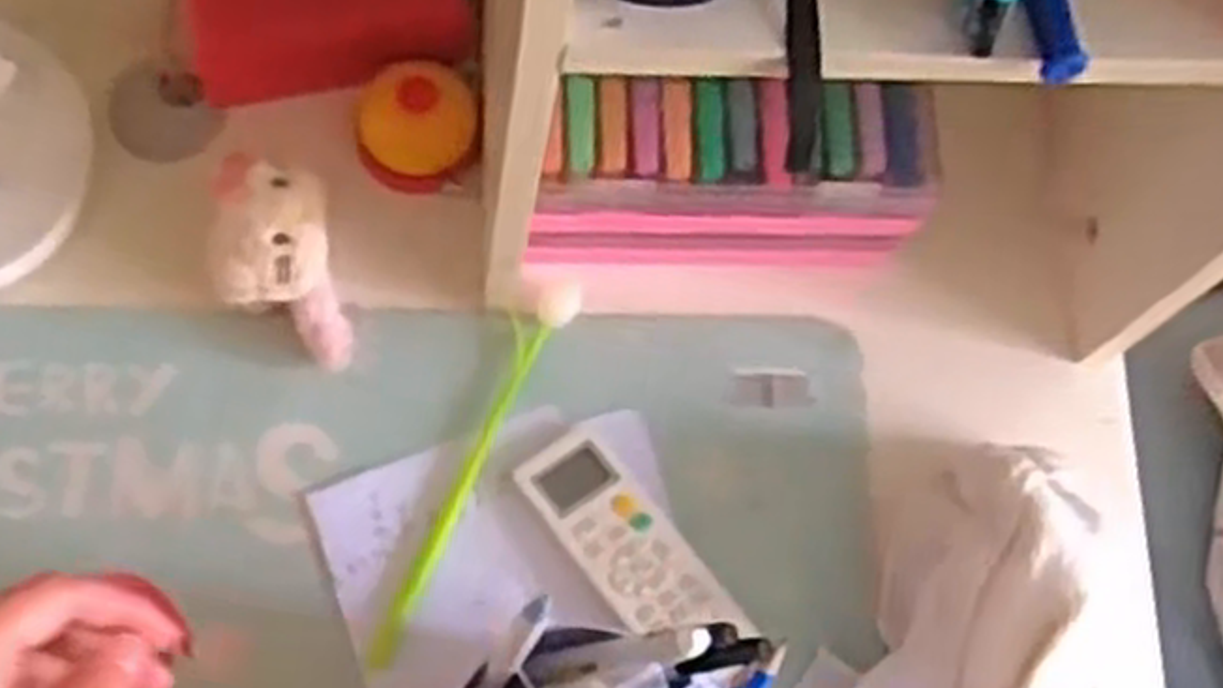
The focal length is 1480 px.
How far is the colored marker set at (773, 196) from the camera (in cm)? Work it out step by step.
Opposite edges: (544, 173), (936, 178)
Actual size ≈ 18.6 cm
Apparent size = √((936 - 544)² + (178 - 173)²) = 392 px
Distance = focal length · actual size / apparent size = 1480 · 18.6 / 392 = 70.2 cm
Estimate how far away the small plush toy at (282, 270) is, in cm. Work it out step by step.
Opposite edges: (282, 164), (323, 368)
Actual size ≈ 9.6 cm
Apparent size = √((323 - 282)² + (368 - 164)²) = 208 px
Distance = focal length · actual size / apparent size = 1480 · 9.6 / 208 = 68.3 cm
